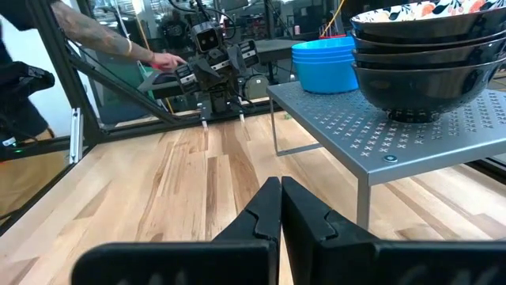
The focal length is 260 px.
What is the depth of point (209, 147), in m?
0.594
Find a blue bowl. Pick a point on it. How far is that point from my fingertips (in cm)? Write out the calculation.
Where the fingertips would meet: pixel (283, 187), depth ≈ 10.9 cm
Blue bowl: pixel (326, 77), depth ≈ 35.6 cm
Forward = object depth − fingertip depth = 35.6 − 10.9 = 24.7 cm
Right of the fingertips ≈ 8.4 cm
Down from the fingertips ≈ -11.0 cm
Total distance = √(forward² + right² + down²) = √(24.7² + 8.4² + (-11.0)²) = 28.3 cm
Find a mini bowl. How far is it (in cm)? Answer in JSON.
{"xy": [417, 94], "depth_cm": 20.8}
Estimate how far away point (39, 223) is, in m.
0.409
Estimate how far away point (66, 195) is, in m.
0.480
